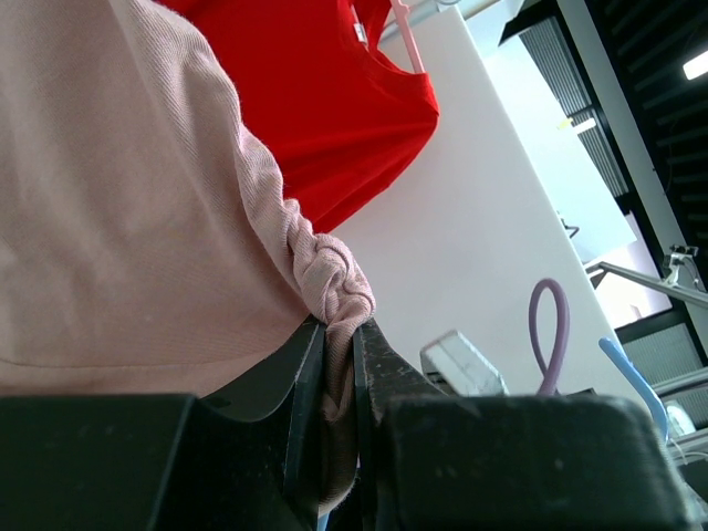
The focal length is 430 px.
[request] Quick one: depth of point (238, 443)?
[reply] 1.8 in
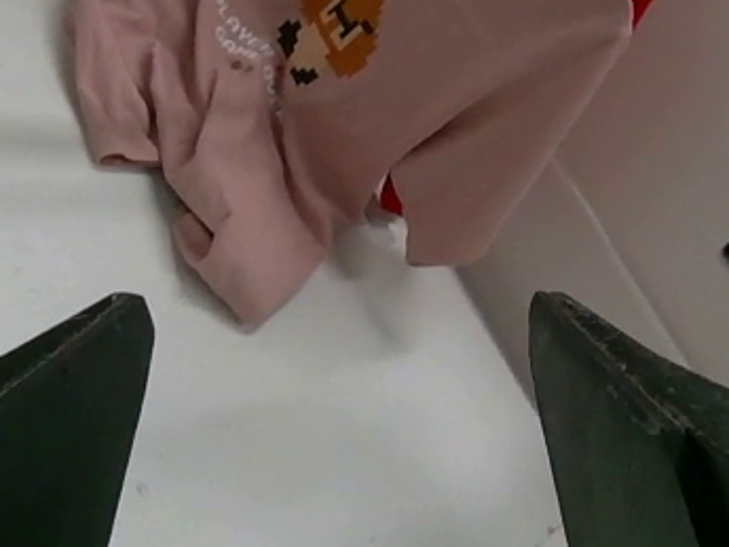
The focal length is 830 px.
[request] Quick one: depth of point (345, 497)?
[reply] 23.1 in
